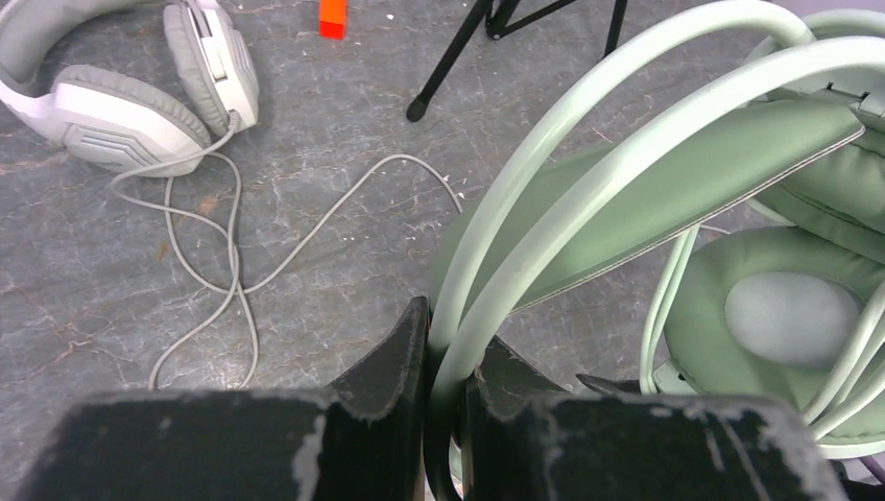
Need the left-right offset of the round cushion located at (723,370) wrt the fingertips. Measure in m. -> 0.119 metres to the right
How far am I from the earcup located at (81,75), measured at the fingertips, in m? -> 0.343 metres
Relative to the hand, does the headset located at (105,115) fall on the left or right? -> left
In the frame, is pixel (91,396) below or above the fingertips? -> below
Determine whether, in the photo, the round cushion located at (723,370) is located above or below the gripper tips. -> below
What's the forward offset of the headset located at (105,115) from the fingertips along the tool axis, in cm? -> 19.7 centimetres
